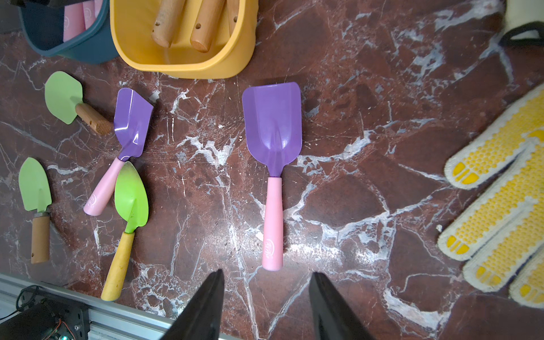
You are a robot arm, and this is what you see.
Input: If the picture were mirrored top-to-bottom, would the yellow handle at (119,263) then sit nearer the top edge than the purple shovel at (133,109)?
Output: yes
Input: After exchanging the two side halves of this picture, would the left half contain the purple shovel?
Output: no
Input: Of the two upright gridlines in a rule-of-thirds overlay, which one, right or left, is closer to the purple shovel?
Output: left
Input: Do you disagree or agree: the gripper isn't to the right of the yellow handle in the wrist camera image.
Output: disagree
